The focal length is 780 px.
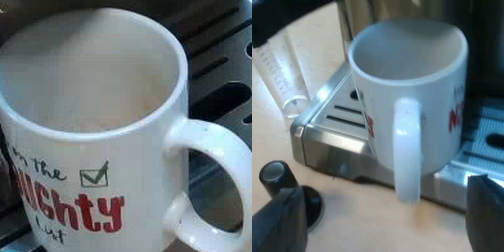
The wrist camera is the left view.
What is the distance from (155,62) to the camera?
353 mm

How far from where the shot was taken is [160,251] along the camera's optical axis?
0.374 metres

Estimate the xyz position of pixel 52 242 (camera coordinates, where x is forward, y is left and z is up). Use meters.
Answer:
(0.370, 0.035, -0.055)

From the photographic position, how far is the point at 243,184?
31.6 cm

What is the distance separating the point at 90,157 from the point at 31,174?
0.036m

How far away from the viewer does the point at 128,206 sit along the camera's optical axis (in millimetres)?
336

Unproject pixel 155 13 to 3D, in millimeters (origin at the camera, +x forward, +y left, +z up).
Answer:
(483, -18, 68)

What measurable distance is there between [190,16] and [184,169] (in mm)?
169

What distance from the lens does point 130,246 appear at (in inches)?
14.13

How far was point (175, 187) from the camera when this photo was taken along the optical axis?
0.350 m

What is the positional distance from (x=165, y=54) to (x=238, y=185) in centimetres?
6.9

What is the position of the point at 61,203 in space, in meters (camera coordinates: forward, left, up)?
(0.337, 0.028, -0.033)

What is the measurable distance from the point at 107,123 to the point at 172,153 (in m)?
0.047

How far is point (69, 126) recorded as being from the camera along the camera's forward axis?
0.355m

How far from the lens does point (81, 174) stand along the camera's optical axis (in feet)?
1.043

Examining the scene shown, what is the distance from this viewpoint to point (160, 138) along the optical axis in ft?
1.045
